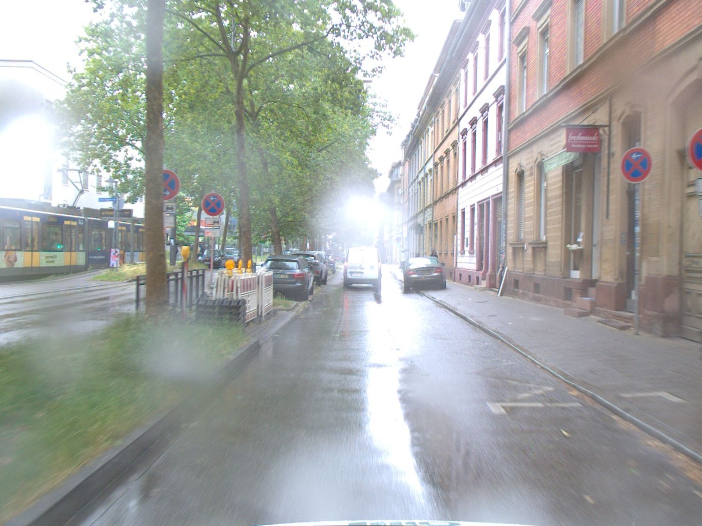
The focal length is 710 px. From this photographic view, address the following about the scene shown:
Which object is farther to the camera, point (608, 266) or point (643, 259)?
point (608, 266)

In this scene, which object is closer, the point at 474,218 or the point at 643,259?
the point at 643,259

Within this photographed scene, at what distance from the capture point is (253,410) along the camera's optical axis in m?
7.22

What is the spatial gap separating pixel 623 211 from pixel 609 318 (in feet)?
6.68

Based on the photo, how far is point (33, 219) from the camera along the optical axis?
31.5 meters

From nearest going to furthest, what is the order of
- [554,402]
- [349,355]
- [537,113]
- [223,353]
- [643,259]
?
[554,402] < [223,353] < [349,355] < [643,259] < [537,113]

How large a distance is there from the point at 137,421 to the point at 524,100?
64.3ft

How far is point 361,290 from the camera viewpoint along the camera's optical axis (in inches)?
1245

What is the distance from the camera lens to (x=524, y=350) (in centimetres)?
1134

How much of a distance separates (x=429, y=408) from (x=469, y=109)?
27864 millimetres

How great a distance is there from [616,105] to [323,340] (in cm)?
746

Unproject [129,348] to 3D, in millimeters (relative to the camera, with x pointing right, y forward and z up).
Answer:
(-2798, 9018, -1025)

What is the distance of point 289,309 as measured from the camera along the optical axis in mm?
19803

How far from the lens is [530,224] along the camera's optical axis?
69.6 ft

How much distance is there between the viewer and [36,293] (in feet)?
74.7

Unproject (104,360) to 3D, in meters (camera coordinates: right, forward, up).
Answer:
(-2.62, 7.60, -0.99)

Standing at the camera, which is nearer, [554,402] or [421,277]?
[554,402]

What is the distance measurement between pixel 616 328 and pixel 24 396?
394 inches

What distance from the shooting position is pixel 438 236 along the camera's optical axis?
1788 inches

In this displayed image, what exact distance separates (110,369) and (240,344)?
155 inches

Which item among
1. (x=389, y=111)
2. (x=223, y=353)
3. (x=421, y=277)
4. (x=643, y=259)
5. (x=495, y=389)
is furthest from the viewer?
(x=389, y=111)

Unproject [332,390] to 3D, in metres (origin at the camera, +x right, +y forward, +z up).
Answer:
(-0.21, 8.23, -1.41)

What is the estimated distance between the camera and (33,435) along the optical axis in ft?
18.1
